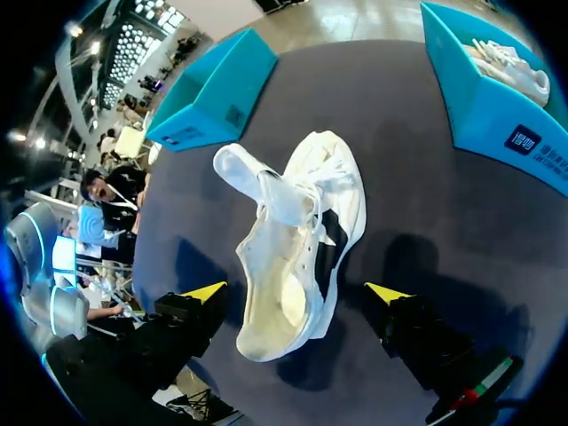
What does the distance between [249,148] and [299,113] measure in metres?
0.123

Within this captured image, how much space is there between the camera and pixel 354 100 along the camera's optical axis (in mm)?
271

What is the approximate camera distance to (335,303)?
22.6 cm

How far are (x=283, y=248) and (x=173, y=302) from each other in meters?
0.128

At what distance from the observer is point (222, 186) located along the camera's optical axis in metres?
0.369

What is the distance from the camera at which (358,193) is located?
211 mm

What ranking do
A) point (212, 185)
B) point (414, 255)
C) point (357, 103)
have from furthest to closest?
point (212, 185) → point (357, 103) → point (414, 255)

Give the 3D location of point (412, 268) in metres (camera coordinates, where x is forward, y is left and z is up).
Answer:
(0.197, -0.145, -0.063)

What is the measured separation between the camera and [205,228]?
373mm

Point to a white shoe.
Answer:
(302,239)

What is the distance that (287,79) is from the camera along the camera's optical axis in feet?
1.163

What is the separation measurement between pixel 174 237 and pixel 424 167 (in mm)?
576

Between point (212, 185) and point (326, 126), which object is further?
point (212, 185)

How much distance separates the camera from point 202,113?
277 mm

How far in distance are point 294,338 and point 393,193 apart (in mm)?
211

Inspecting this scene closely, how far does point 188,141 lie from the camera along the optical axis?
0.425 metres

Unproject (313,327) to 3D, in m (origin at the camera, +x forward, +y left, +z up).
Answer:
(0.174, -0.018, -0.117)

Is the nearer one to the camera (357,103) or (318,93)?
(357,103)
